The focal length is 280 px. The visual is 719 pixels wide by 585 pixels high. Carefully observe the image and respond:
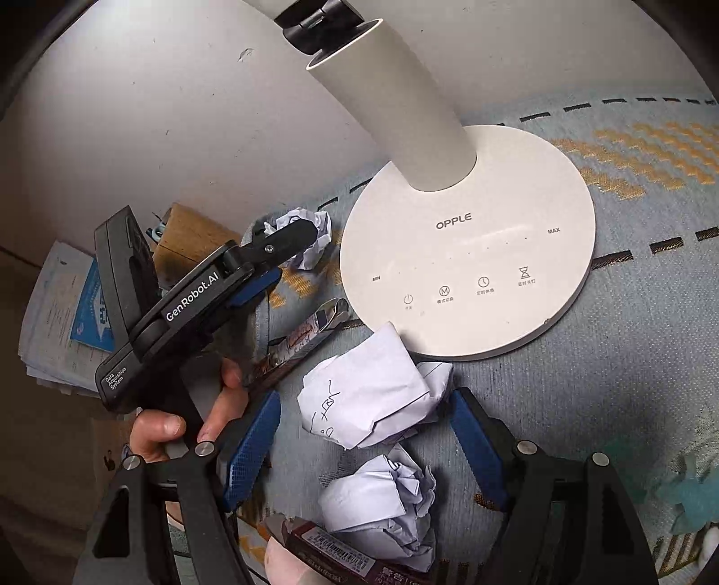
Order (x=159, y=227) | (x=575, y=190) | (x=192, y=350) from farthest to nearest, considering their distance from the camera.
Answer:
(x=159, y=227)
(x=192, y=350)
(x=575, y=190)

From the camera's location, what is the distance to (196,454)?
6.7 cm

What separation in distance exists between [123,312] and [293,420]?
0.135 meters

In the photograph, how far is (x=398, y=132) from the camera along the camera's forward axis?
11.4cm

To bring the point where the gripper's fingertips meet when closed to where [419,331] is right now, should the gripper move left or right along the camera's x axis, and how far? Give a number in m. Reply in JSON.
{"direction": "right", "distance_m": 0.027}

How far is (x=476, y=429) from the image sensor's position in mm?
84

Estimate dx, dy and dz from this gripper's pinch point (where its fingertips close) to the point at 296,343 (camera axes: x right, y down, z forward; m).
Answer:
(-0.044, -0.018, 0.052)

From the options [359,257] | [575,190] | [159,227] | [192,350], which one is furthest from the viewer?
[159,227]

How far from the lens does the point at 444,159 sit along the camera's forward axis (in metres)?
0.128

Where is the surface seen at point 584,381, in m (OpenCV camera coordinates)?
(0.098, 0.029, 0.089)

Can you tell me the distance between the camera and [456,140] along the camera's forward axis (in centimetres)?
12.1

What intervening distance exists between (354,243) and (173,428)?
0.159 meters

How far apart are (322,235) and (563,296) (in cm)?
16.8

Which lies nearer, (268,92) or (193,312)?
(193,312)

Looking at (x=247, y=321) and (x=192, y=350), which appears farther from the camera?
(x=247, y=321)

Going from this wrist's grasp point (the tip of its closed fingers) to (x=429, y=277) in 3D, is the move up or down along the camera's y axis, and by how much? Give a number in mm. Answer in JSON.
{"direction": "up", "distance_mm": 56}

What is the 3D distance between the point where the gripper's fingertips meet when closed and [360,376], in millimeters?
19

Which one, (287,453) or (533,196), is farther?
(287,453)

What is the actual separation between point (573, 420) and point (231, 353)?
0.255 meters

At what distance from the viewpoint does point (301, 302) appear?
8.44 inches

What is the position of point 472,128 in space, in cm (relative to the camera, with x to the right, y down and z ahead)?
(7.7, -12.9, 14.7)

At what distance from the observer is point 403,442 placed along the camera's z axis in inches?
5.26

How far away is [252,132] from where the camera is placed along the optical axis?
178 millimetres

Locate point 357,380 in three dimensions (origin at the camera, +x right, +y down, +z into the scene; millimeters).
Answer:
(-1, 27, 114)

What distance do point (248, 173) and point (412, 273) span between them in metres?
0.186

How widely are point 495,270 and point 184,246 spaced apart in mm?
262

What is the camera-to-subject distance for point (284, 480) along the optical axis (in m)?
0.175
